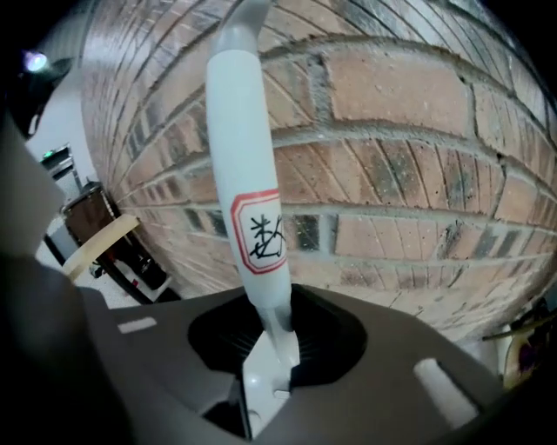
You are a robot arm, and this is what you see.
Question: Tell me how far it is between pixel column 306, row 115 and pixel column 363, row 157. [cm]
Answer: 5.1 centimeters

Question: Tell me how far it is between pixel column 349, row 213 and pixel column 397, row 225. [cm]
Answer: 4.9 centimeters

Question: Tell me how far it is between pixel column 286, row 109 and pixel column 328, row 118. [cm]
Answer: 3.1 centimeters

Question: what is distance of pixel column 286, row 109 to the camera
[cm]
Answer: 7.9 centimeters

Question: is pixel column 328, row 118 closer than 3 centimeters to the camera
Yes or no?
Answer: no

Question: Estimate the camera's range to pixel column 363, row 157. [cm]
Answer: 8.1 centimeters

Question: Which has the larger depth value, pixel column 306, row 115 or pixel column 373, row 251?
Answer: pixel column 373, row 251

